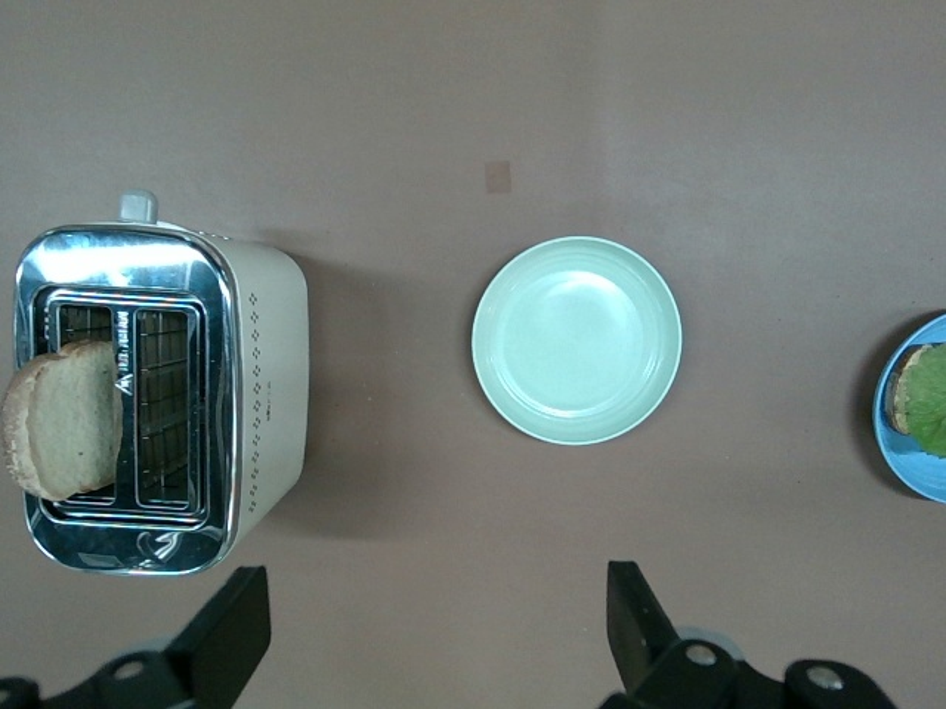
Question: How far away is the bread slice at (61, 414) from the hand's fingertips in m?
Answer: 0.336 m in a straight line.

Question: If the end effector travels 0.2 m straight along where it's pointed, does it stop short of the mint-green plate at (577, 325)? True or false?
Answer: True.

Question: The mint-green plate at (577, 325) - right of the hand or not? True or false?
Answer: True.

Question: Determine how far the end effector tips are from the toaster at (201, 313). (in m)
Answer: It's 0.295 m.

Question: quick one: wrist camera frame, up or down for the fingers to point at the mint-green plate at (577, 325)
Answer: Up in the wrist-cam view.

